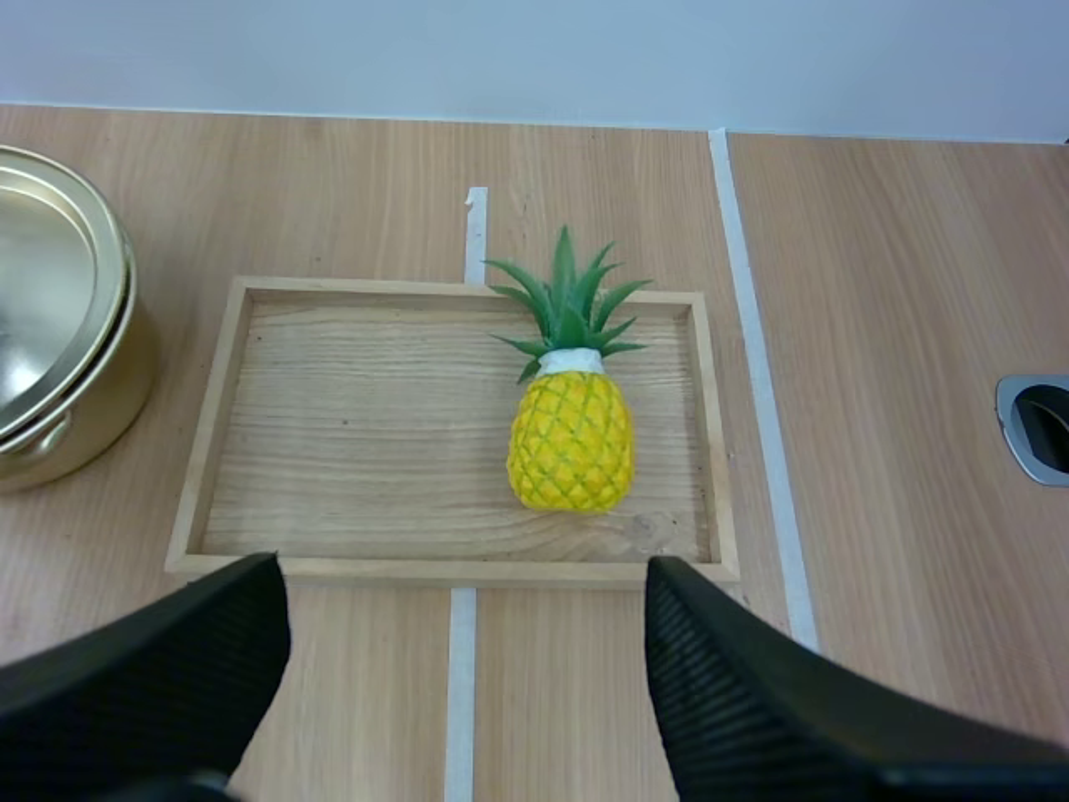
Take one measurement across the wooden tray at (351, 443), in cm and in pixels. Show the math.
Actual size ≈ 15.9 cm
Opposite edges: (452, 585), (462, 286)
Apparent size = √((462 - 452)² + (585 - 286)²) = 299 px
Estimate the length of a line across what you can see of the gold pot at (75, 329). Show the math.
Actual size ≈ 14.2 cm
Opposite edges: (77, 176), (77, 466)
Apparent size = 466 - 176 = 290 px
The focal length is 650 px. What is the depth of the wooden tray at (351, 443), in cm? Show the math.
Distance from the camera = focal length · actual size / apparent size = 650 · 15.9 / 299 = 34.6 cm
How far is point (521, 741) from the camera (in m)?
0.289
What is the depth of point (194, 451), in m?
0.312
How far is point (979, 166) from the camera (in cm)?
44.8
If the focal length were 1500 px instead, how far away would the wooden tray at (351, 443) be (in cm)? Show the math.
Distance from the camera = focal length · actual size / apparent size = 1500 · 15.9 / 299 = 79.8 cm
